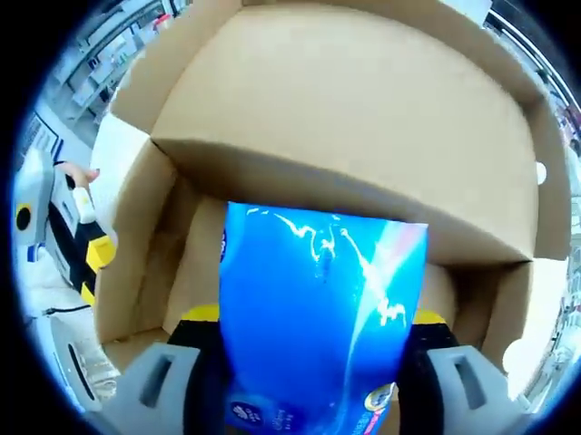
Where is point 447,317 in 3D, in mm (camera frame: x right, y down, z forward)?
(145, 100, 138)

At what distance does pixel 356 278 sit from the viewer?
7.1 cm

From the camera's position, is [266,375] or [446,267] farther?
[446,267]

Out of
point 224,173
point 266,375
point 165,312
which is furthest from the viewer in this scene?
point 165,312

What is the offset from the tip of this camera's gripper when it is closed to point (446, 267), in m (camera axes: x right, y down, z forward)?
(0.127, -0.009, 0.021)

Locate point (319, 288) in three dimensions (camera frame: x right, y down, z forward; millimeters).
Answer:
(5, 27, 72)

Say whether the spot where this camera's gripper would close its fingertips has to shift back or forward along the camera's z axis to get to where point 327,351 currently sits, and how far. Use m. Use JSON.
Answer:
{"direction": "back", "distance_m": 0.062}

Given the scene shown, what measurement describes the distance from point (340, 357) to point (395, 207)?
73mm

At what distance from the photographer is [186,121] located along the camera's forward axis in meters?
0.080

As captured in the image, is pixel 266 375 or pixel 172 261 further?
pixel 172 261

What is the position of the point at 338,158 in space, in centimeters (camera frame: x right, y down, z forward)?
(1.3, -2.6, 7.5)

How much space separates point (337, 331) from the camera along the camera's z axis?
2.64 inches

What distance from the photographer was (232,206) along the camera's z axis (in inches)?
3.10

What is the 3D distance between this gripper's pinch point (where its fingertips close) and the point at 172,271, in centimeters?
13.4

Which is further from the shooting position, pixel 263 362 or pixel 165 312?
pixel 165 312

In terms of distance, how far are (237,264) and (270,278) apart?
0.015m

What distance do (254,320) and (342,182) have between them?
70 millimetres

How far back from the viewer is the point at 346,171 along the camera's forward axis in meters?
0.075

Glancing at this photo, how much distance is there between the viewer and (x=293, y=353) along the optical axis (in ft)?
0.219

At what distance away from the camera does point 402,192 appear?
73 millimetres

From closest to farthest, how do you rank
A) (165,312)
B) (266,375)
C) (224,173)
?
(266,375), (224,173), (165,312)

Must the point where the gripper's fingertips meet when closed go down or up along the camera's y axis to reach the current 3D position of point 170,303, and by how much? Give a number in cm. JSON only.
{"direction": "down", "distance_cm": 2.5}

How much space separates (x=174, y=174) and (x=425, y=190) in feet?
0.512

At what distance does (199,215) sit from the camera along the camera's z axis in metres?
0.160

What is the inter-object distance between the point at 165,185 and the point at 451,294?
0.272m

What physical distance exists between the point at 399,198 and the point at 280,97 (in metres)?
0.072

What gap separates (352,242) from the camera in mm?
75
